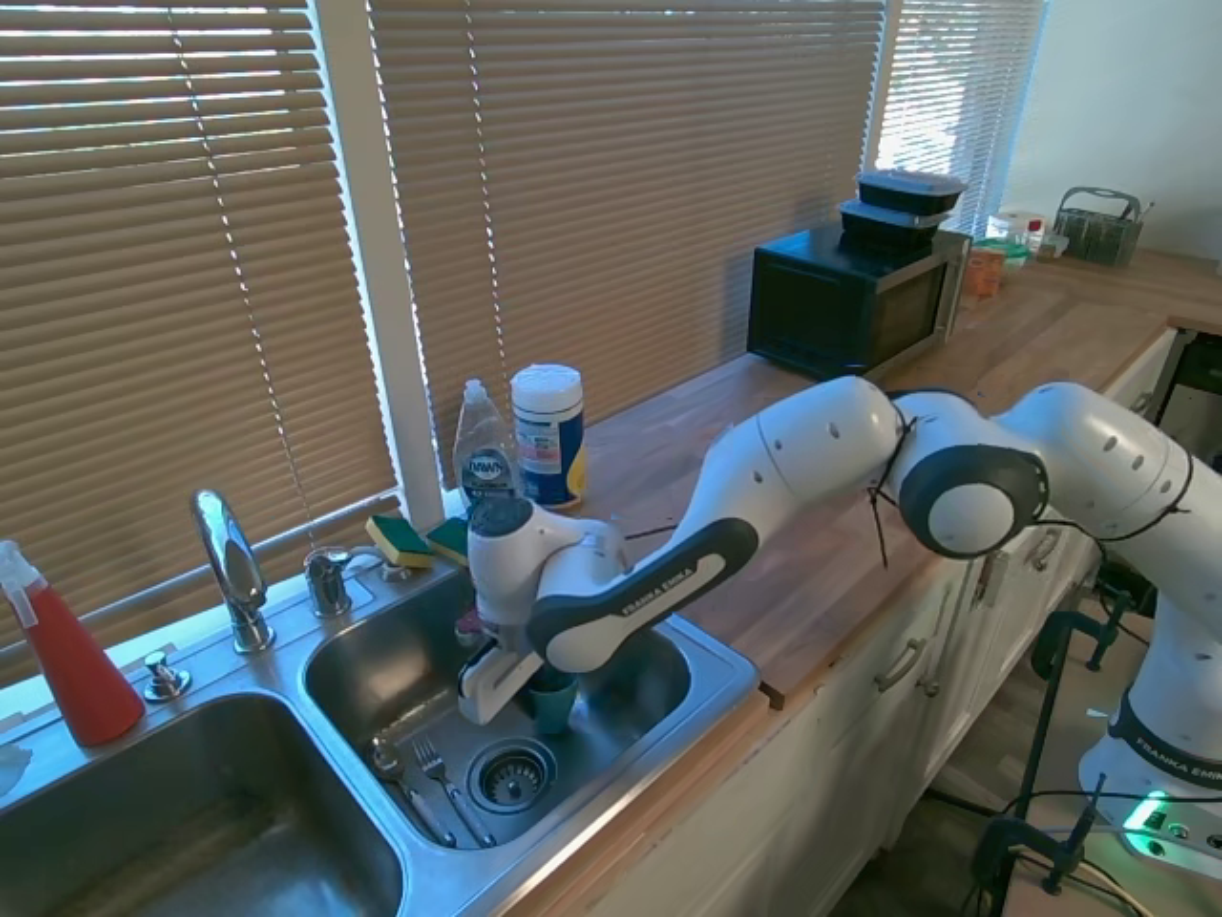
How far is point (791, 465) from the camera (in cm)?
71.0
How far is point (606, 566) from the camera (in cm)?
81.7
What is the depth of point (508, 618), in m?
0.868
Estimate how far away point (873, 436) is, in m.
0.690
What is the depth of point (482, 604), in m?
0.880
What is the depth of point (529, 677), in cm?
98.1
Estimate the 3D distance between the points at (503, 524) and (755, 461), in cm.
27.5
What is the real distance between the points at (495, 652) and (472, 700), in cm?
5.8
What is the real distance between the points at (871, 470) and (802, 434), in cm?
7.4
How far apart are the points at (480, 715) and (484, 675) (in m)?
0.055
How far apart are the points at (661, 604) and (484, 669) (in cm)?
25.5
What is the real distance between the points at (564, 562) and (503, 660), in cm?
16.8
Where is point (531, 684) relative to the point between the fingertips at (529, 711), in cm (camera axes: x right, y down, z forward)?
0.7, -4.9, -4.4
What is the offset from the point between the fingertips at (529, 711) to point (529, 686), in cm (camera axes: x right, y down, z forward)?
0.5, -4.7, -4.7
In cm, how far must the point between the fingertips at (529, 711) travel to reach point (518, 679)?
11.7
